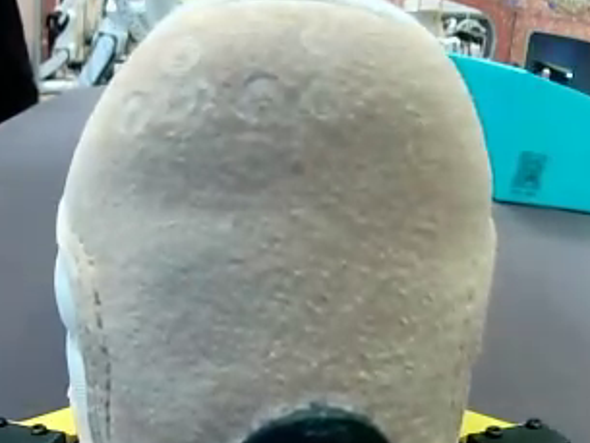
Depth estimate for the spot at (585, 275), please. 27.8 cm.
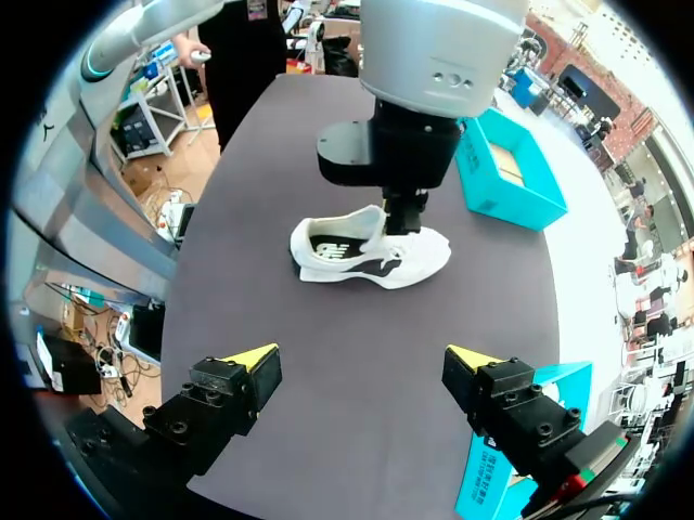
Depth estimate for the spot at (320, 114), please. 55.9 cm.
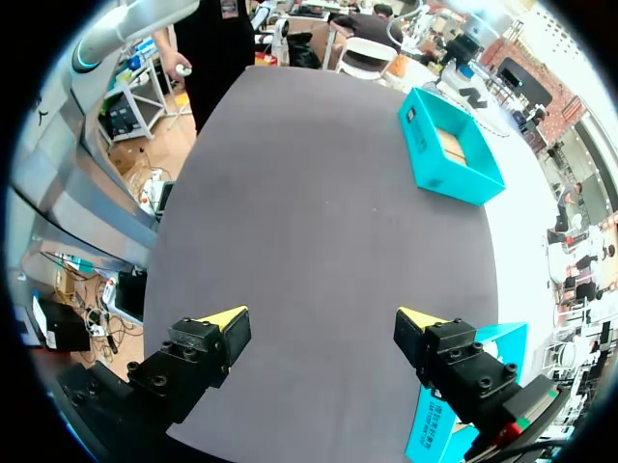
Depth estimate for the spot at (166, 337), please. 29.3 cm.
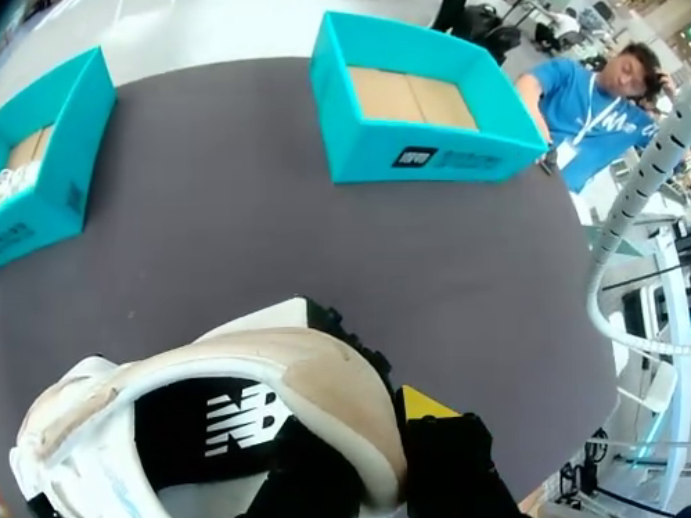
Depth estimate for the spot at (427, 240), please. 44.1 cm.
